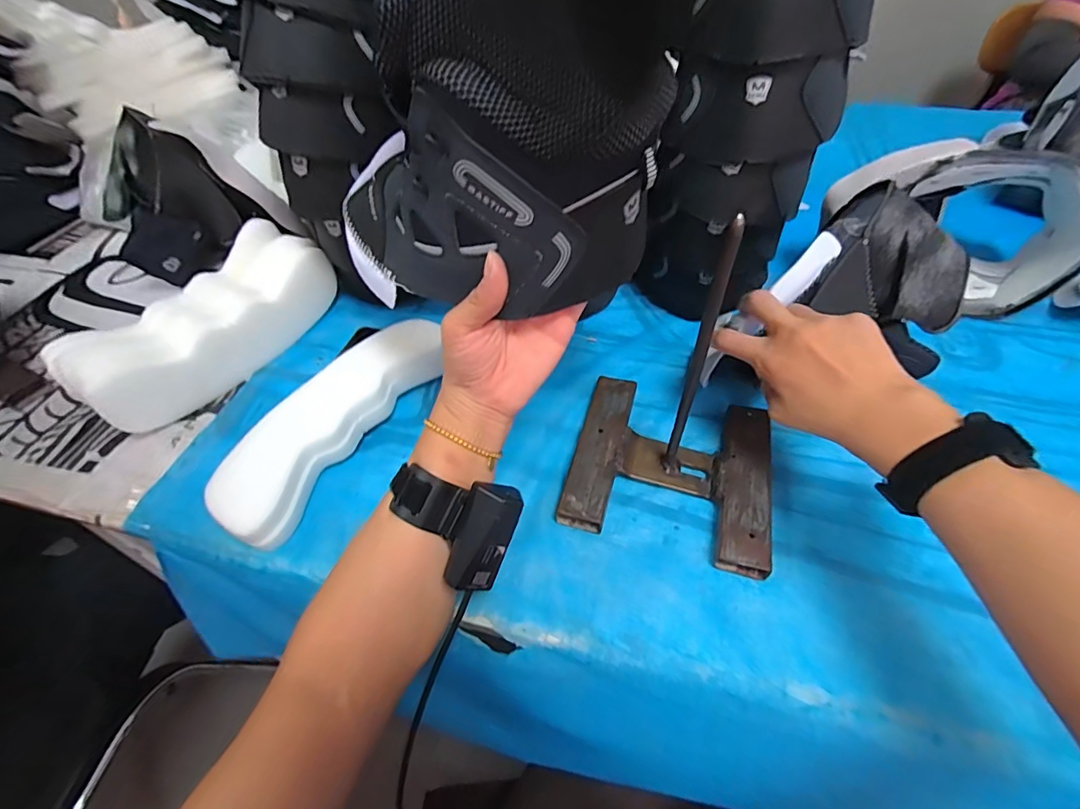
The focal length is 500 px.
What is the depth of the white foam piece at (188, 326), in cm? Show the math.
Edges: (80, 401), (323, 253)
True span ≈ 31.0 cm
Apparent span = √((323 - 80)² + (401 - 253)²) = 285 px
Distance from the camera = focal length · true span / apparent span = 500 · 31.0 / 285 = 54.4 cm
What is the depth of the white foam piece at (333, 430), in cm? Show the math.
Edges: (426, 320), (229, 534)
True span ≈ 27.5 cm
Apparent span = √((426 - 229)² + (534 - 320)²) = 291 px
Distance from the camera = focal length · true span / apparent span = 500 · 27.5 / 291 = 47.3 cm
